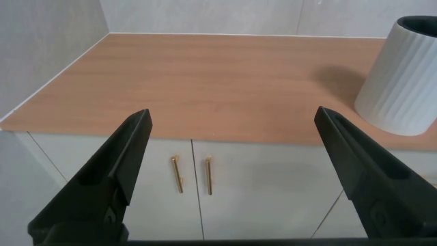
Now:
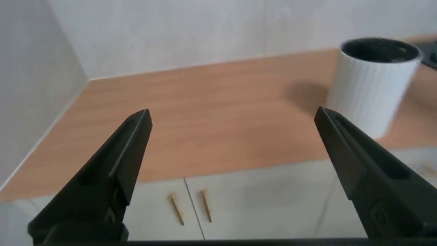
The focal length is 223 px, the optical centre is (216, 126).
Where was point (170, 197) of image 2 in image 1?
[173, 158]
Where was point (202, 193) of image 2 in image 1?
[208, 161]
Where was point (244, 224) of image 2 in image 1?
[244, 205]
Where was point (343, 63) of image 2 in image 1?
[396, 37]
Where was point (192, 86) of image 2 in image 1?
[215, 53]
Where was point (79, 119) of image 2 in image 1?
[93, 67]
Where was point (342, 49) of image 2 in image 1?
[398, 22]
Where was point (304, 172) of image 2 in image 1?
[322, 159]
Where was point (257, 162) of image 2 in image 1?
[274, 136]
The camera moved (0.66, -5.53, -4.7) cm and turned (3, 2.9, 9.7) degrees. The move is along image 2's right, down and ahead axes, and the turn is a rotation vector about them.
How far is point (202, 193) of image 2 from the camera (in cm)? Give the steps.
In image 1: (208, 161)
Lens distortion: small
Without the rotation = (208, 161) rotated by (-3, -2.9, -9.7) degrees = (204, 175)
Shift in y = 175 - 193 = -18 px
Pixels from centre = 175 - 126 = 49 px
Depth = (focal length * move down - pixels from centre * move ahead) / shift = (223 * (-5.53) - 49 * (-4.7)) / (-18) = (-1233.19 - (-230.3)) / (-18) = -1002.89 / (-18) = 55.7 cm
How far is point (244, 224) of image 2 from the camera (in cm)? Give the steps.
In image 1: (244, 205)
Lens distortion: small
Without the rotation = (244, 205) rotated by (-3, -2.9, -9.7) degrees = (247, 213)
Shift in y = 213 - 224 = -11 px
Pixels from centre = 213 - 126 = 87 px
Depth = (focal length * move down - pixels from centre * move ahead) / shift = (223 * (-5.53) - 87 * (-4.7)) / (-11) = (-1233.19 - (-408.9)) / (-11) = -824.29 / (-11) = 74.9 cm
